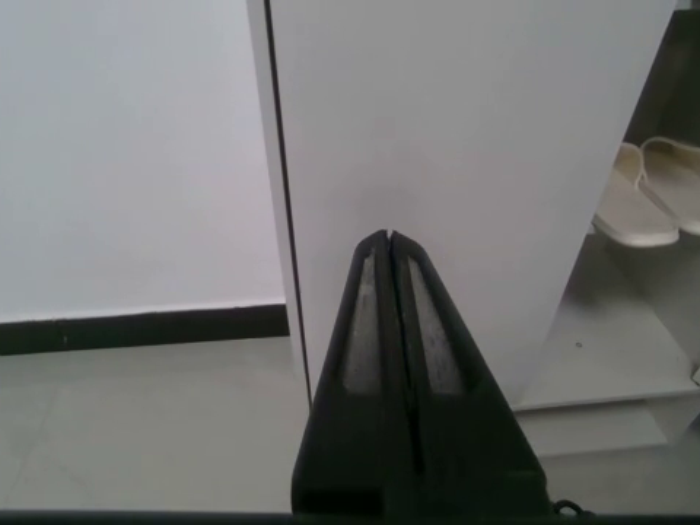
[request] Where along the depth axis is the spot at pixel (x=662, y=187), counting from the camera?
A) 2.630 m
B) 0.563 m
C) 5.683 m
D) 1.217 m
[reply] B
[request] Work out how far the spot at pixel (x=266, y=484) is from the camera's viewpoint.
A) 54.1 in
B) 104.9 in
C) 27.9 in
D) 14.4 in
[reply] C
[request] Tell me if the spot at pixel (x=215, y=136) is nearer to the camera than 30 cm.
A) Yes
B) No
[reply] B
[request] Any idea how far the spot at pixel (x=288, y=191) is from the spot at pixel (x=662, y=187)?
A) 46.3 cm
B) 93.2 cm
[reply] A
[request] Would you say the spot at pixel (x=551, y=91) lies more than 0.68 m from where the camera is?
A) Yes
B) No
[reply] B
